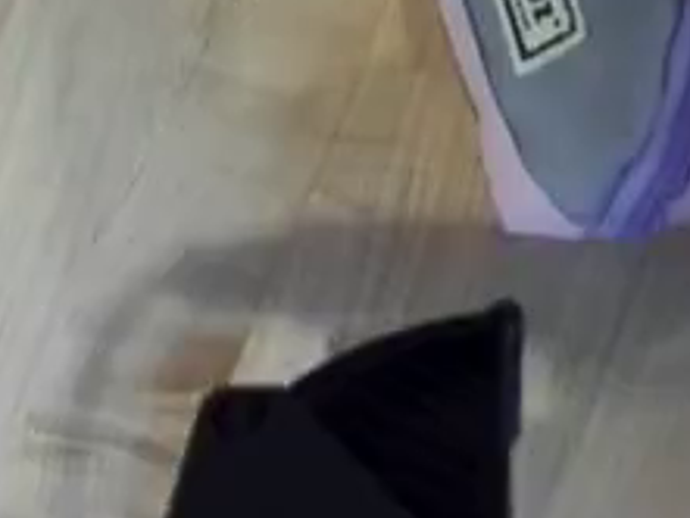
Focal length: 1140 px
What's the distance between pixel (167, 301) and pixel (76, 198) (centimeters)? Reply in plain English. Pixel (167, 301) and pixel (76, 198) sit about 3.7 centimeters from each other.
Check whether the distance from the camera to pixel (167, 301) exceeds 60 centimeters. no
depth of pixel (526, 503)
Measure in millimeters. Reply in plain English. Seen from the camera, pixel (526, 503) lies at a depth of 293 millimeters.
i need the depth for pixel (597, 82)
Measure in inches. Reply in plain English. The depth of pixel (597, 82) is 9.6 inches.
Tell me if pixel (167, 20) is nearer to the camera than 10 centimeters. no
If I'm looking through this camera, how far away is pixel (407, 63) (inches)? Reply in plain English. The distance from the camera to pixel (407, 63) is 12.2 inches.
